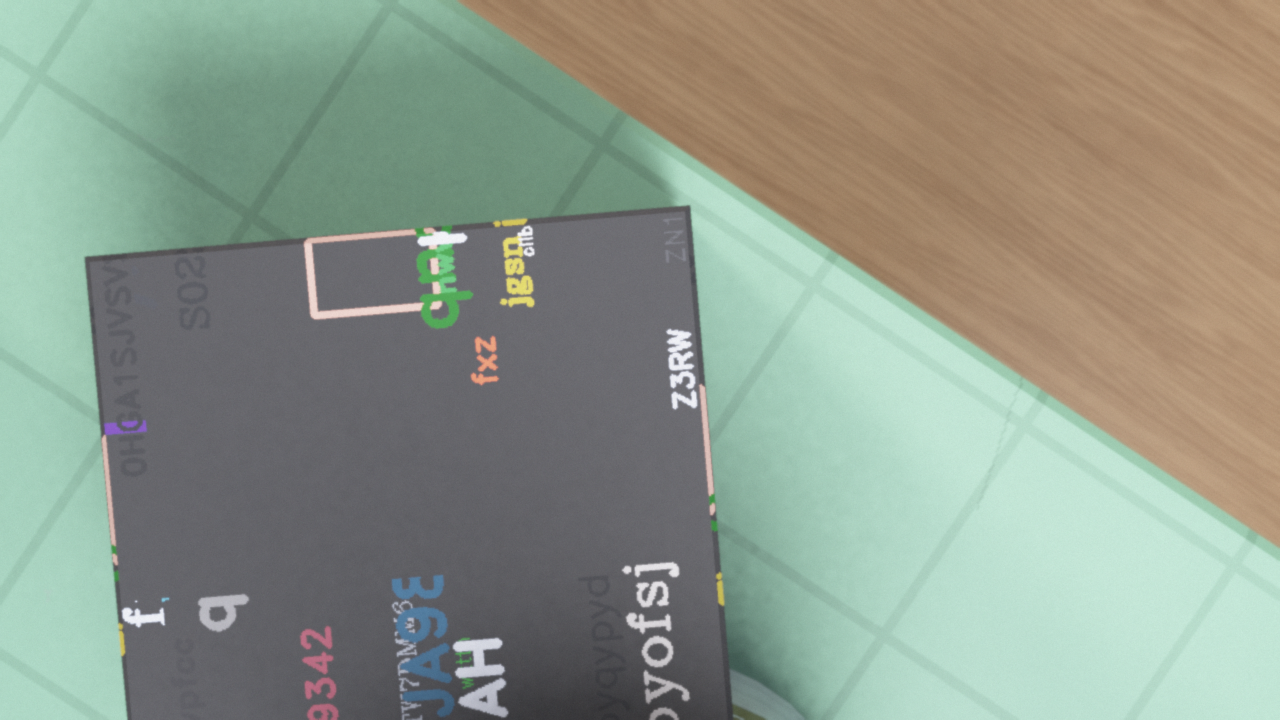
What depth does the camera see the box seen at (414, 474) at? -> 372mm
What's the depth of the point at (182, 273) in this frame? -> 371mm
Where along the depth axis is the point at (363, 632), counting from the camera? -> 372mm
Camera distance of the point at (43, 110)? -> 488mm
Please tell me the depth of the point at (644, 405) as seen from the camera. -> 371mm
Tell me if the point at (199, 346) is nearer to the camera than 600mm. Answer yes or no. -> Yes
